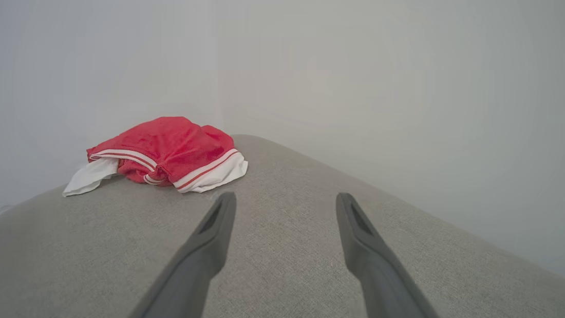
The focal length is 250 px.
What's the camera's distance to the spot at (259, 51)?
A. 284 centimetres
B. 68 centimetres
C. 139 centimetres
B
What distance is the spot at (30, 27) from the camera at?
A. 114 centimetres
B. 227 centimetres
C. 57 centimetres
C
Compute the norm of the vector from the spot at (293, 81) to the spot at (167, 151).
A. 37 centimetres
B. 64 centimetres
A
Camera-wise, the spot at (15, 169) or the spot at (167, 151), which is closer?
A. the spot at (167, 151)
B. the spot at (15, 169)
A
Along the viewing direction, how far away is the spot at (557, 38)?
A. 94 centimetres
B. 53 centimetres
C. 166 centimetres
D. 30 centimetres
D
